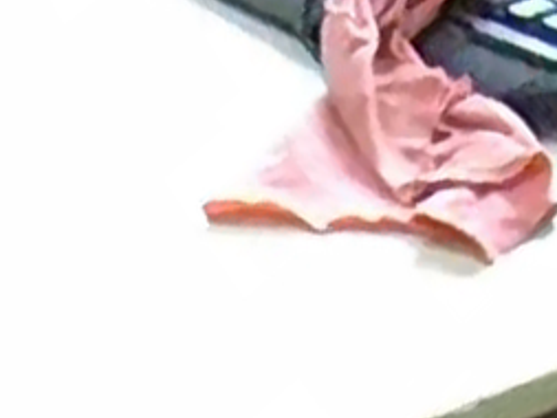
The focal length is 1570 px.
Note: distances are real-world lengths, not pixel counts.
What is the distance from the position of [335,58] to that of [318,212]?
8.8cm

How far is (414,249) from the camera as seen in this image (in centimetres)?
45.5

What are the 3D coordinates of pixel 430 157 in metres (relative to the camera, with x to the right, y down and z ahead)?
(0.049, -0.017, 0.505)

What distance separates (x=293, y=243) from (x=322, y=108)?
85mm

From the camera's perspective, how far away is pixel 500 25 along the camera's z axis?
553 mm

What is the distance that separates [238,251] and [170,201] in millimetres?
42

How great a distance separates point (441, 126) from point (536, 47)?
0.157 feet

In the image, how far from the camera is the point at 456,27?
1.842 ft

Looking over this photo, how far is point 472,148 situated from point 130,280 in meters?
0.12

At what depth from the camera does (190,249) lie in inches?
18.62

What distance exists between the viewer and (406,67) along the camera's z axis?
55.1cm

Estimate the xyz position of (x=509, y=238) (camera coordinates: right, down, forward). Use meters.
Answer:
(0.068, 0.009, 0.459)

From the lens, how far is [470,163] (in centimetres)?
48.1

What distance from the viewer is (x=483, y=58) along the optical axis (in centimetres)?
54.2

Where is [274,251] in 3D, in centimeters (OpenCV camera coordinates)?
(-0.1, 1.3, 46.6)

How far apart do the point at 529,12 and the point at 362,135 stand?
0.09 metres

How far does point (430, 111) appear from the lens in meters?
0.53

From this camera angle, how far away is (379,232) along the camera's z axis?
460 millimetres

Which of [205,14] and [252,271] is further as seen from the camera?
[205,14]
